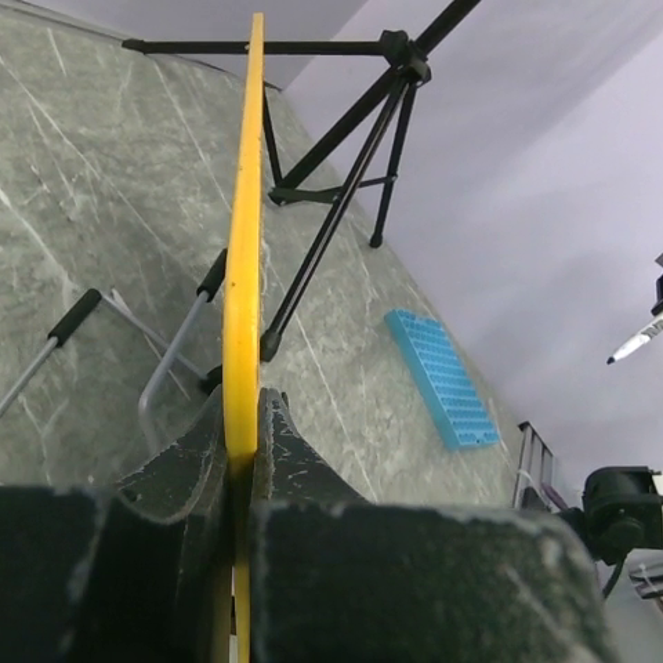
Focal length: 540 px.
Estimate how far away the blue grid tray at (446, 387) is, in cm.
67.5
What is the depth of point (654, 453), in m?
0.824
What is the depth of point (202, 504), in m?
0.071
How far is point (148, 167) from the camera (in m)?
0.504
